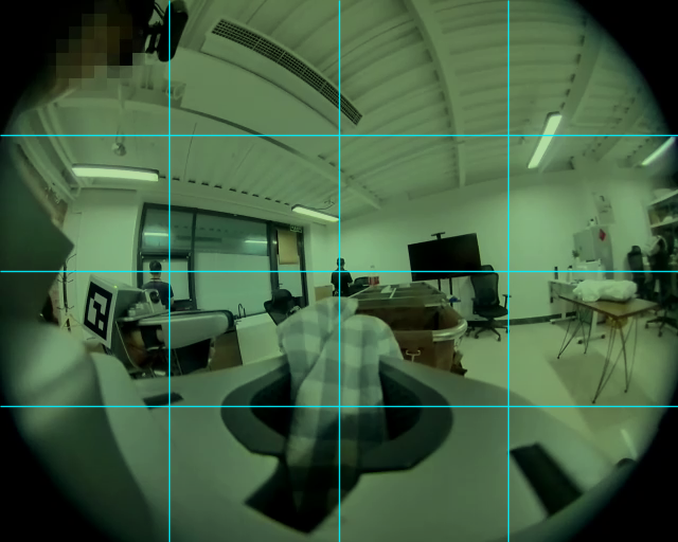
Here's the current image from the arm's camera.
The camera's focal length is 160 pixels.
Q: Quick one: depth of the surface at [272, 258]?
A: Somewhere near 11.9 feet.
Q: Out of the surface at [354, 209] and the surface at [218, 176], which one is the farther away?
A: The surface at [354, 209] is farther.
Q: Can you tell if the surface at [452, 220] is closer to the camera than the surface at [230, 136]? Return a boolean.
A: false
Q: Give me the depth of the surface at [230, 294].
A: 9.2 feet or so.
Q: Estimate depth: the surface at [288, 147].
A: Maybe 5.3 feet.
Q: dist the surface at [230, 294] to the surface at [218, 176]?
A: It comes to 7.2 feet.
